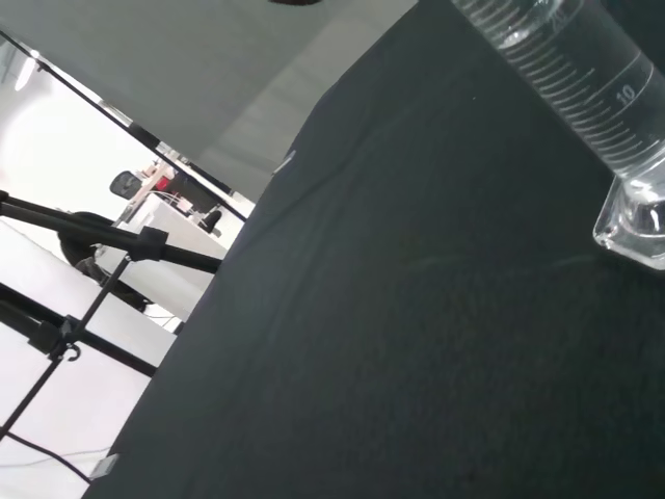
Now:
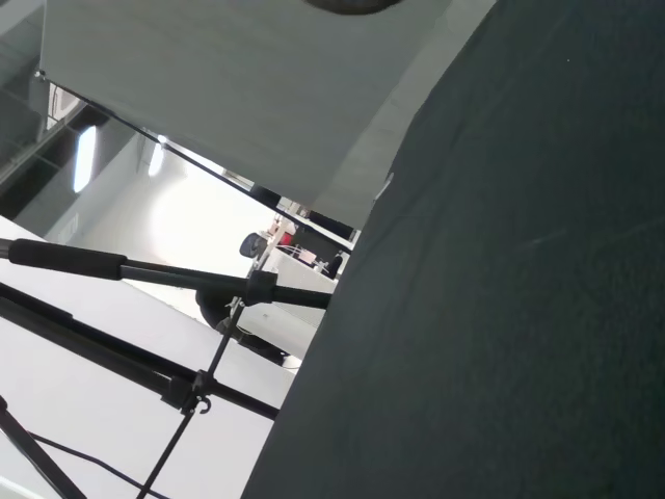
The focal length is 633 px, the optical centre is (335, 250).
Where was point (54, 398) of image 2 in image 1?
out of view
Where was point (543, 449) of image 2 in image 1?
[416, 440]
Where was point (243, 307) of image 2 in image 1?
[129, 261]
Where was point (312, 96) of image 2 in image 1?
[214, 46]
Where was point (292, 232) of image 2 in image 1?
[170, 177]
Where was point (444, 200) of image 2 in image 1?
[346, 198]
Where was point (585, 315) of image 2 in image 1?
[460, 338]
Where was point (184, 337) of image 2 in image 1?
[42, 273]
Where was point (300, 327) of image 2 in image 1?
[169, 277]
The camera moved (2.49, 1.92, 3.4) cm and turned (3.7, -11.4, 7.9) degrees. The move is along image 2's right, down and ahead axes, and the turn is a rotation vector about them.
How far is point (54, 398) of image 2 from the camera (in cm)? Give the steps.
Same point in image 1: out of view, so can't triangulate
Depth ≈ 203.8 cm
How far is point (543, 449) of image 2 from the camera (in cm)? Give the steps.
Same point in image 1: (416, 440)
Lens distortion: small
Corrected for the turn = (416, 440) rotated by (-3.7, 11.4, -7.9) degrees = (583, 474)
Shift in x = 583 - 543 = 40 px
Pixels from centre = 583 - 335 = 248 px
Depth = (focal length · move right - pixels from centre · move ahead) / shift = (633 · 2.49 - 248 · 3.4) / 40 = (1576.17 - 843.2) / 40 = 732.97 / 40 = 18.3 cm
